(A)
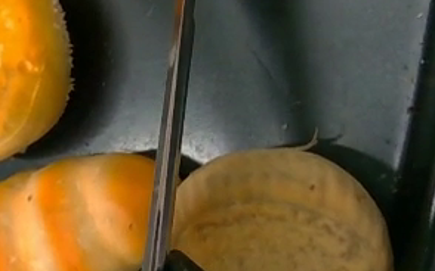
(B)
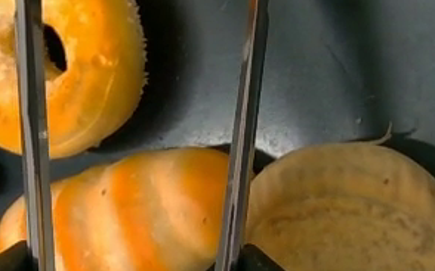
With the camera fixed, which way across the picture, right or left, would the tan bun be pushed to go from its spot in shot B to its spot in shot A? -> Left.
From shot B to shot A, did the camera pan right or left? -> Right.
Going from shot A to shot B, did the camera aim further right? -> No.
